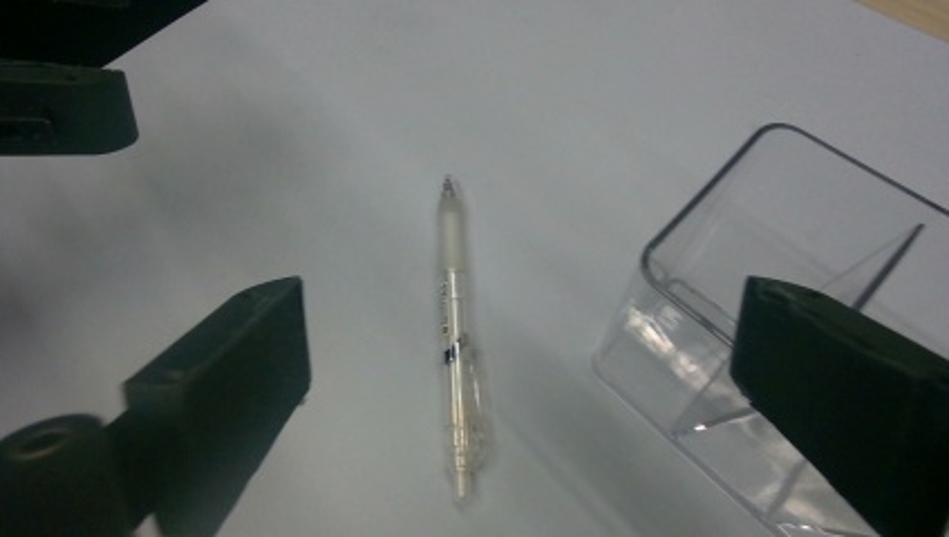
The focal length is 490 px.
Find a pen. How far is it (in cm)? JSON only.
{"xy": [455, 341], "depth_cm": 21.4}
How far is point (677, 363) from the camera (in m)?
0.137
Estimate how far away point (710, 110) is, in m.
0.248
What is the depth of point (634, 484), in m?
0.184
